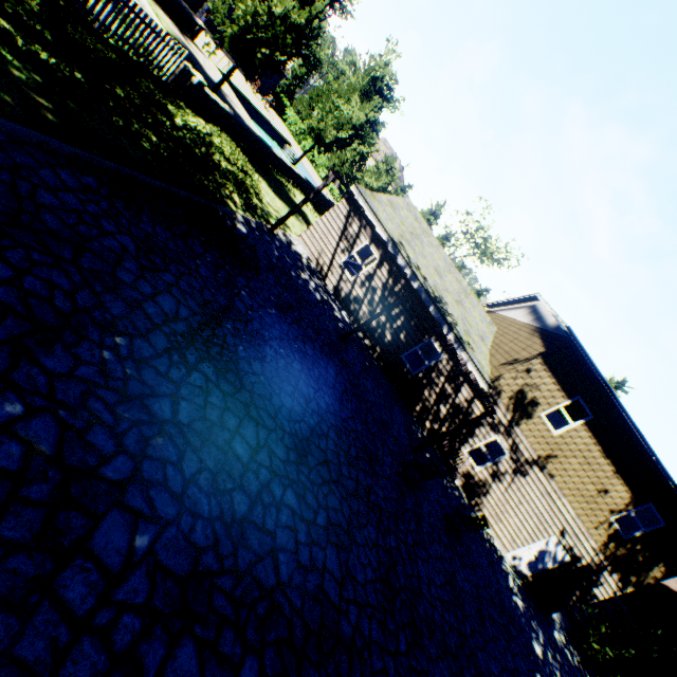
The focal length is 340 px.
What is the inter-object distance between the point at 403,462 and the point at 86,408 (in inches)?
361

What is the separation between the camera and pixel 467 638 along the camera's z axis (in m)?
7.80

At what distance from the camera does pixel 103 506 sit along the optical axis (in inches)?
127

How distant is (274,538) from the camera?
473cm

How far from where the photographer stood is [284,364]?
7781mm

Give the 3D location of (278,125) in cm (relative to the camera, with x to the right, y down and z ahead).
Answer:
(-653, -2330, 3700)

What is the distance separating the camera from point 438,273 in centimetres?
1938

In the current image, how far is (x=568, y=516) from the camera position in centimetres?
1416

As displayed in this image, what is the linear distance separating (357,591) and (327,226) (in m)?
13.2

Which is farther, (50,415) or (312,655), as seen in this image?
(312,655)

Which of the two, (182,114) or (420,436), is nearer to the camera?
(182,114)

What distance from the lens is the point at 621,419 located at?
43.2ft

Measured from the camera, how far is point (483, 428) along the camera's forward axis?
14555mm

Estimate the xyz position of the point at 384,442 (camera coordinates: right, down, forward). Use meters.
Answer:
(1.41, 3.18, 10.34)

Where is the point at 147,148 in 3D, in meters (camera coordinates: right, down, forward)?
(-4.56, -4.54, 8.09)

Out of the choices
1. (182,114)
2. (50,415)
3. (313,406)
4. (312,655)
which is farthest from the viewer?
(182,114)

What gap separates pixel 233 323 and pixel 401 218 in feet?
50.0

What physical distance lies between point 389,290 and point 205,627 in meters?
12.9

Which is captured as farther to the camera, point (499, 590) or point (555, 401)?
point (555, 401)

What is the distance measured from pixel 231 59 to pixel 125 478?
42.9 meters

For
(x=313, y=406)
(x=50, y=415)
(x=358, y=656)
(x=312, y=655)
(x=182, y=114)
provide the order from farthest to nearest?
1. (x=182, y=114)
2. (x=313, y=406)
3. (x=358, y=656)
4. (x=312, y=655)
5. (x=50, y=415)

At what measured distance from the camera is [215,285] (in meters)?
7.20

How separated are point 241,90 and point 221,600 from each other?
111ft
